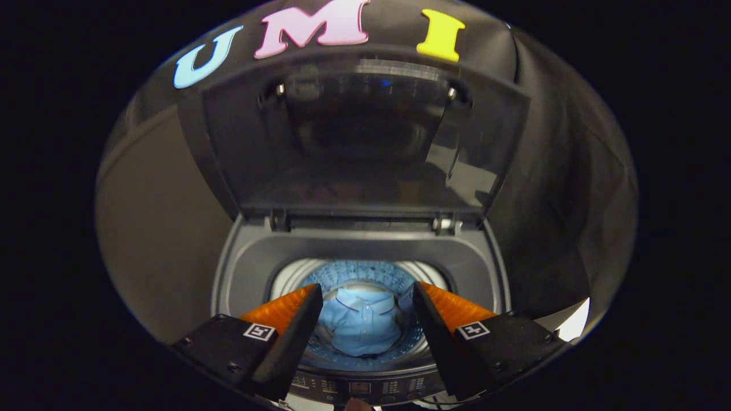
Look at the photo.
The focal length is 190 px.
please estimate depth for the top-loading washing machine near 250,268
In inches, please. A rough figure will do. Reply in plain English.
From where the picture was taken, the top-loading washing machine near 250,268 is about 9 inches away.
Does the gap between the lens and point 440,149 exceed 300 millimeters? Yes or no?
no
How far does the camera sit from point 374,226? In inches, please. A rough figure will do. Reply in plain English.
Relative to the camera, point 374,226 sits at a depth of 10 inches.
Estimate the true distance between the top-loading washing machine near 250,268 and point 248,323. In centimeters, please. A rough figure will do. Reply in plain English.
The top-loading washing machine near 250,268 and point 248,323 are 19 centimeters apart.
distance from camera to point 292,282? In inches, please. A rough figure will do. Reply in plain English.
Relative to the camera, point 292,282 sits at a depth of 10 inches.
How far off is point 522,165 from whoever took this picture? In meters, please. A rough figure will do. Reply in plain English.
The estimated depth of point 522,165 from the camera is 0.47 meters.
